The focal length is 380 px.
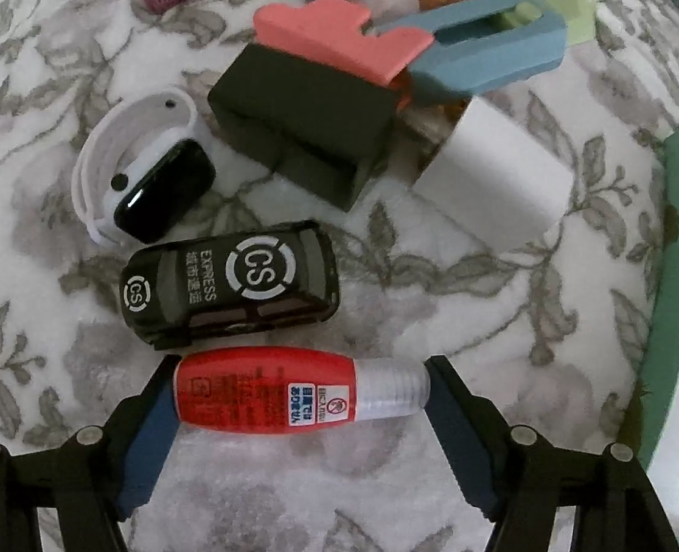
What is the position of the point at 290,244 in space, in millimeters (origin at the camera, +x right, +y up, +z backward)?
(-14, 9, -103)

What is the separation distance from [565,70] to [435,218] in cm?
12.6

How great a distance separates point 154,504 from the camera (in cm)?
11.2

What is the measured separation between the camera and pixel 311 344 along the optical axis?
0.411ft

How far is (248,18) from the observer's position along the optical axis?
0.137 metres

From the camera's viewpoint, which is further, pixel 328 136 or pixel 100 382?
pixel 100 382

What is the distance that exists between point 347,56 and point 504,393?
13.3 cm

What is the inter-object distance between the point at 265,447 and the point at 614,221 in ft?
0.600

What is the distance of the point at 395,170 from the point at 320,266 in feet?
0.178

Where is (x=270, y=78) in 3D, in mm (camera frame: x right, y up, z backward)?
(-19, 57, -95)

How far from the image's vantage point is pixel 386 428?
125 millimetres

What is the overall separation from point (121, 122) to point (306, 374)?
11.2cm

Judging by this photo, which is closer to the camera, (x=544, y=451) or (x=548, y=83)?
(x=544, y=451)

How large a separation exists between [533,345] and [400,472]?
0.232 ft

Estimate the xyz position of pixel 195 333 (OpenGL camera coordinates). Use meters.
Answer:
(-0.045, -0.018, -0.110)

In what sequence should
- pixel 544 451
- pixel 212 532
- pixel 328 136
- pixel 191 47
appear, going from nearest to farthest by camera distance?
pixel 544 451, pixel 328 136, pixel 212 532, pixel 191 47

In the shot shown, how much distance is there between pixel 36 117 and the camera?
0.122 m

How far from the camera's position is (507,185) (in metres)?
0.099

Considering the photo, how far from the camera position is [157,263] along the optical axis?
106 millimetres

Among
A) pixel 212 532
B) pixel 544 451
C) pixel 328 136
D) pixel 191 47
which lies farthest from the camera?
pixel 191 47

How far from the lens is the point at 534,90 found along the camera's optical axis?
14.8 cm

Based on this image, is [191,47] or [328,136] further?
[191,47]

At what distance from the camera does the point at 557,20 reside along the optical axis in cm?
9.4
